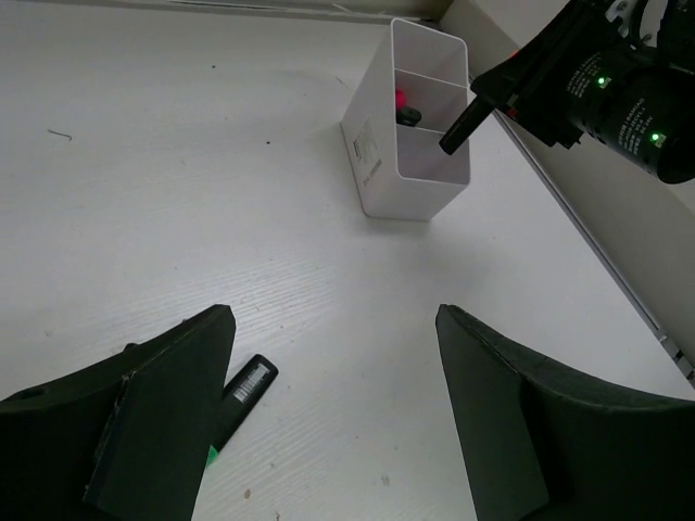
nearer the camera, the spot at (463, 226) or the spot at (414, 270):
the spot at (414, 270)
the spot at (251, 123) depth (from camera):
45.0 cm
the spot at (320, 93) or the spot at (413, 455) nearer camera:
the spot at (413, 455)
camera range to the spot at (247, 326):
34.5 cm
